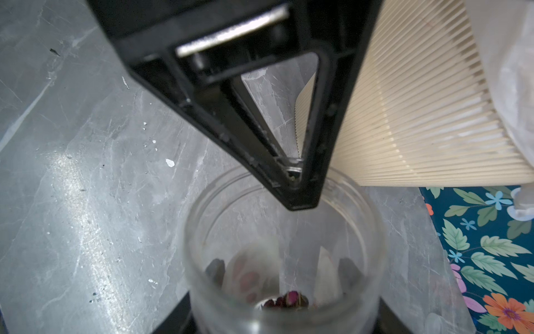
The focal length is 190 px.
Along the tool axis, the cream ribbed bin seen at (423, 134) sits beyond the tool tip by 84mm.
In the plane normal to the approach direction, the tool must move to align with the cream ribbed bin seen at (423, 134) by 119mm to the right and 39mm up.
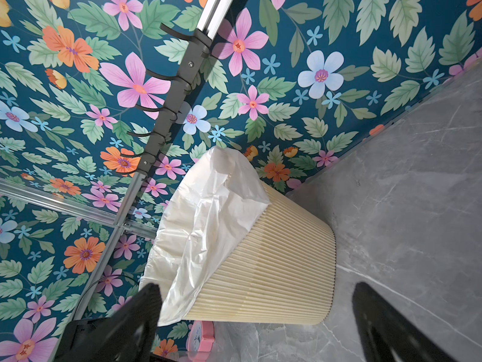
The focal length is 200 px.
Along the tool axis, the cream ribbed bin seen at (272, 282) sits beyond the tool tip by 147mm.
